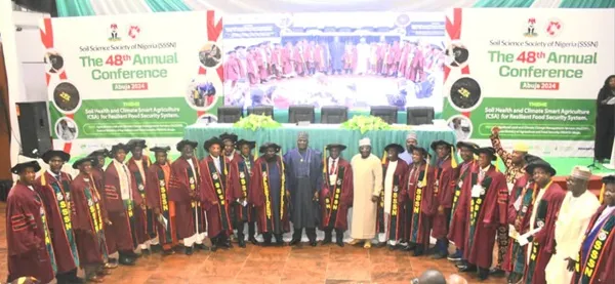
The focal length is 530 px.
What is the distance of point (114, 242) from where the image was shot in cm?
625

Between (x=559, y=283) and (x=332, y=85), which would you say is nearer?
(x=559, y=283)

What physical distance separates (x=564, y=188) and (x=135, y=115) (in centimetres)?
732

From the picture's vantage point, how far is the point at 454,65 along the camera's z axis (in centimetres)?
920

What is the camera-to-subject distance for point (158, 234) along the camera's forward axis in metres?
6.64

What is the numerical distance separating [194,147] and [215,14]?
11.5 ft

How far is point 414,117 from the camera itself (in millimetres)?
8516

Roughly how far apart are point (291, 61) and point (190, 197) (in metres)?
4.01

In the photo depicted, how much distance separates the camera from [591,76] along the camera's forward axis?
353 inches

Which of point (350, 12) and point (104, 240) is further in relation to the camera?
point (350, 12)

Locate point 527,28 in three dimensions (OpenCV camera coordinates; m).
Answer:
(3.69, -1.91, 8.96)

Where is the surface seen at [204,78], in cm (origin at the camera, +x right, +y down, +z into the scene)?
(-185, -114, 962)

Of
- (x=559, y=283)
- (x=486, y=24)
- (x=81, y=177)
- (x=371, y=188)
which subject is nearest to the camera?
(x=559, y=283)

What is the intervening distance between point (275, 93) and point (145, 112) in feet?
8.04

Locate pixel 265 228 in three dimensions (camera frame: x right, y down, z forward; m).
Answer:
(-0.53, 1.11, 6.88)

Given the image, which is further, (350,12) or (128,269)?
(350,12)

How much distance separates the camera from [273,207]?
685 centimetres

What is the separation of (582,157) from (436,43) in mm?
3225

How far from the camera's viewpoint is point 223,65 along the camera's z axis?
9.70 meters

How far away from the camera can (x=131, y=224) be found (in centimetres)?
645

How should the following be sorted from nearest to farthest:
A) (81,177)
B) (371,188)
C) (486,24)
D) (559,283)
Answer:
(559,283), (81,177), (371,188), (486,24)

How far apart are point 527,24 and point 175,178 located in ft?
20.7

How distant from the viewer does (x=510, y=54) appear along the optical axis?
357 inches
